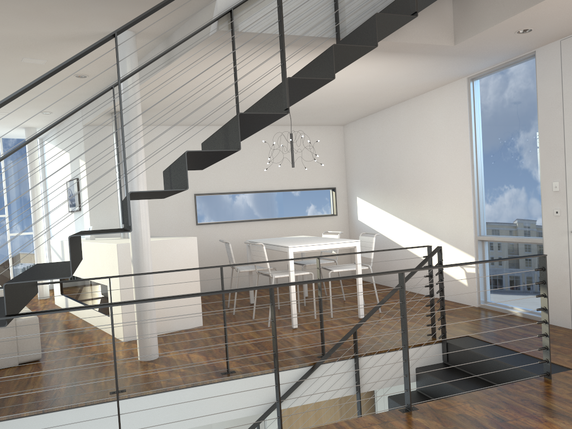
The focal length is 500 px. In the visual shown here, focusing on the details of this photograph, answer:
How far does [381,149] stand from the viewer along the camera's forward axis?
244 inches

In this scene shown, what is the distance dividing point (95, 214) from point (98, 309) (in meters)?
1.58

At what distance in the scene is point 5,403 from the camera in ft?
9.65

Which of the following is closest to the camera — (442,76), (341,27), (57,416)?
(57,416)

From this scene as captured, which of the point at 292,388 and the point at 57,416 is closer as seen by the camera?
the point at 57,416

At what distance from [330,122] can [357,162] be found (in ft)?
2.15

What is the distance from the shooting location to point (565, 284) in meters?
3.82

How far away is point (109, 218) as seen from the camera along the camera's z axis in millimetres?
6061

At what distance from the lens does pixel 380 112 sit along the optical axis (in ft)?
20.2

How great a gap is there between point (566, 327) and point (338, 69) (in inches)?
107

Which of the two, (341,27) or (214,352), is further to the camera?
(214,352)

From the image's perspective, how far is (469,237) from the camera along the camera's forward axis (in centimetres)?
480

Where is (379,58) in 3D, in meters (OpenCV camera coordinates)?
(0.74, -1.34, 3.92)

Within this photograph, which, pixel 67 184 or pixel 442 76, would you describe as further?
pixel 67 184

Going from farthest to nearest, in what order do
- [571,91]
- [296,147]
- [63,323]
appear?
[296,147] > [63,323] > [571,91]

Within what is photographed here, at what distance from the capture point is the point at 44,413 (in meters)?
2.82

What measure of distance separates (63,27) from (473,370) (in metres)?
3.70

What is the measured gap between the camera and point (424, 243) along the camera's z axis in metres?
5.48

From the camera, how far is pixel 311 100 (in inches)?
210

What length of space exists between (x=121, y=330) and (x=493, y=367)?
9.72 ft

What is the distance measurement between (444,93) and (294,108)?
1.64m

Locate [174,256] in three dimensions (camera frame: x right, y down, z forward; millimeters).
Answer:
(-1017, 267, 4520)

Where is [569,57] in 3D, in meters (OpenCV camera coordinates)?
(2.09, -1.26, 3.65)
